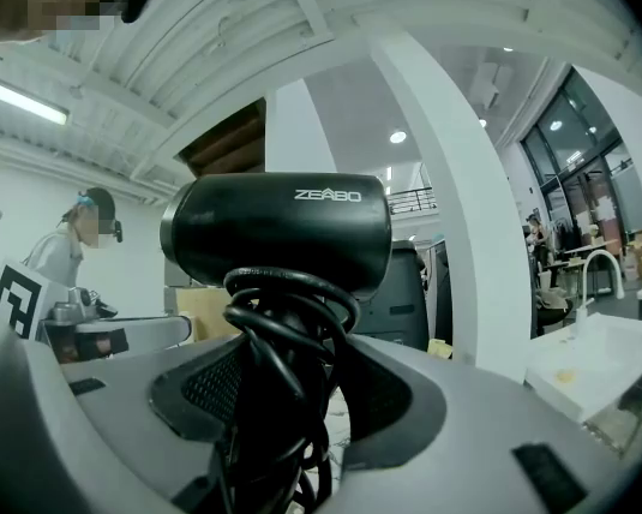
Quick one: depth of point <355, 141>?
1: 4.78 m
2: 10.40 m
1
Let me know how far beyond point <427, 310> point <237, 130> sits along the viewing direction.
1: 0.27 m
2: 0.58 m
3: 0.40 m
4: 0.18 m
4
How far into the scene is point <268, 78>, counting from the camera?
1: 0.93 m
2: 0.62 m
1
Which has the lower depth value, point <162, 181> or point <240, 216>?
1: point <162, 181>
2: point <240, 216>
2
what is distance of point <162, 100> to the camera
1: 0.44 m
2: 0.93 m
2
